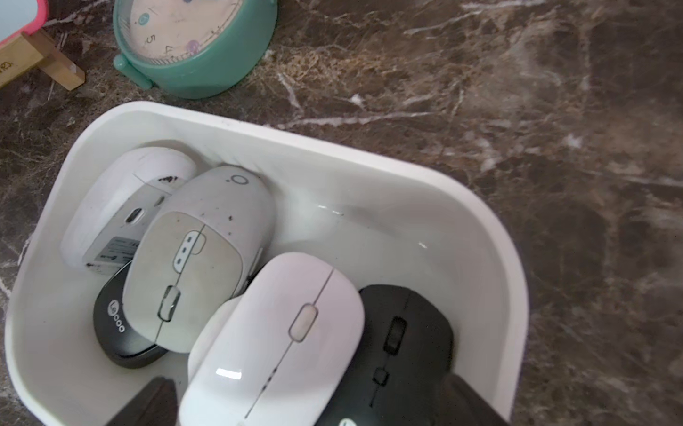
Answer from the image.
[request] Depth to the clock at (190, 6), please. I need it in m. Roughly is fine.
[reply] 0.22 m
[request] Length of the straight line joining the spot at pixel (139, 20) and the spot at pixel (14, 232), in m? Roughly is fine.
[reply] 0.21 m
[request] How far away from the viewer does the spot at pixel (139, 20) sit, in m? Roughly is fine.
[reply] 0.22 m
[request] What's the distance to the spot at pixel (14, 232) from the camera position, in m? Roughly is fine.
[reply] 0.25 m
[request] How distant is the clock at (190, 6) from the spot at pixel (242, 335), in m? Roughly is fine.
[reply] 0.22 m
